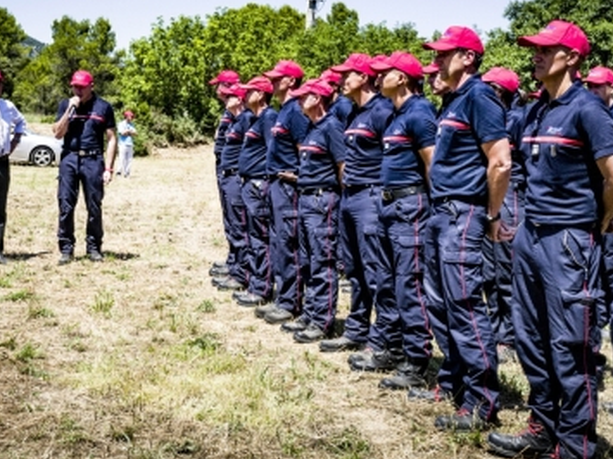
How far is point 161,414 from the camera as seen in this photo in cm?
570

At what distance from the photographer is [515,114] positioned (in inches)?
308

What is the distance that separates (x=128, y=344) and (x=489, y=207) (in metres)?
3.71

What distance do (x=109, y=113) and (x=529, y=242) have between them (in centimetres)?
758

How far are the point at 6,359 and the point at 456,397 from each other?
3690 mm

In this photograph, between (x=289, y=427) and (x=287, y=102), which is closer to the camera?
(x=289, y=427)

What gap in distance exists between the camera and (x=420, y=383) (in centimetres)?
641

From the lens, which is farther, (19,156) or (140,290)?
(19,156)

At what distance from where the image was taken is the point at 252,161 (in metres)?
9.17

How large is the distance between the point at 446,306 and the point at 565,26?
6.42 feet

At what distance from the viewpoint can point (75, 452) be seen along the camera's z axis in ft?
16.6

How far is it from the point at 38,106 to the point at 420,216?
42.5 metres

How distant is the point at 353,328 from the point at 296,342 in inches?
23.9

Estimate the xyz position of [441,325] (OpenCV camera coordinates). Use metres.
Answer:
(0.96, 0.68, 5.90)

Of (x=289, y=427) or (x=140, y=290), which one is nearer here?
(x=289, y=427)

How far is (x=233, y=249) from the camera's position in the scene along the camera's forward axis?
10.4 metres

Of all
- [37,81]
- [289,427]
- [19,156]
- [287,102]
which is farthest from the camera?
[37,81]

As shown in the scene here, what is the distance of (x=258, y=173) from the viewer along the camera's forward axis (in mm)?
9146

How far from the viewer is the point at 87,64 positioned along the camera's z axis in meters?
43.9

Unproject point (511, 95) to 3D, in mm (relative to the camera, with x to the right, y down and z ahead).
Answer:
(2070, -1346, 8382)

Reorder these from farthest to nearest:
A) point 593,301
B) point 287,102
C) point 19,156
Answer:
point 19,156, point 287,102, point 593,301

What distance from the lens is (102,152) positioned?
1110cm

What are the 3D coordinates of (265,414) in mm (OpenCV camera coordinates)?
(-282, 1266, 5667)
